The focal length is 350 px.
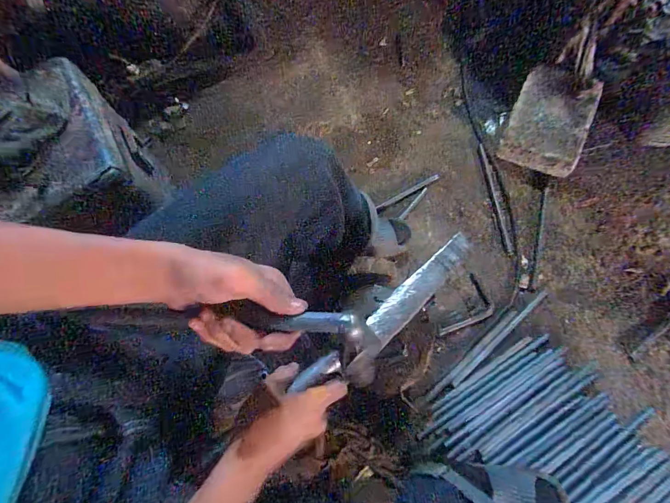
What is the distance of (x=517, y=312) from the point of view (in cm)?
84.5

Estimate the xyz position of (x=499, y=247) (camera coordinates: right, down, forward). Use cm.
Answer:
(43.0, -1.1, 91.2)

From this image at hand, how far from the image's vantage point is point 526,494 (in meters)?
0.643

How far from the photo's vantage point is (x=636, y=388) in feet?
2.557

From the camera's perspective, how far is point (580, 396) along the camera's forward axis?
771 millimetres

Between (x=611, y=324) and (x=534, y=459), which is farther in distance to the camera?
(x=611, y=324)

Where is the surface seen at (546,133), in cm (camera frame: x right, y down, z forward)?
(56.7, -31.7, 93.4)

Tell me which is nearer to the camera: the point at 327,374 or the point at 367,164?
the point at 327,374

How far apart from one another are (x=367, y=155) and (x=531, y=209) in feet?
1.560

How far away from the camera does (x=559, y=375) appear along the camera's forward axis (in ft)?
2.599

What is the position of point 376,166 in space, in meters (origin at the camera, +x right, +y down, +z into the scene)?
(0.119, -0.246, 1.007)

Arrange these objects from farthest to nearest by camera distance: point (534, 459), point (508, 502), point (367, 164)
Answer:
1. point (367, 164)
2. point (534, 459)
3. point (508, 502)

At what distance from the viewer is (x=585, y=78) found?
951 millimetres

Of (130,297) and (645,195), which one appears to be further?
(645,195)

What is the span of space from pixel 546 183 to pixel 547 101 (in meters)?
0.230

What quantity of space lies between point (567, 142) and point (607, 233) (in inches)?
10.60

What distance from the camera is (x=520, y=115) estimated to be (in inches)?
38.43

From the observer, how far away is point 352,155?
1015 mm

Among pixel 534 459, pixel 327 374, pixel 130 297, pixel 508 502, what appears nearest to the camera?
pixel 130 297

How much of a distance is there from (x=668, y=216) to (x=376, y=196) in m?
0.780

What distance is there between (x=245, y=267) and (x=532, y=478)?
719mm

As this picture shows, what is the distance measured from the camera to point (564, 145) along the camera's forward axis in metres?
0.911

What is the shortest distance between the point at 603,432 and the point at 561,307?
0.273 metres
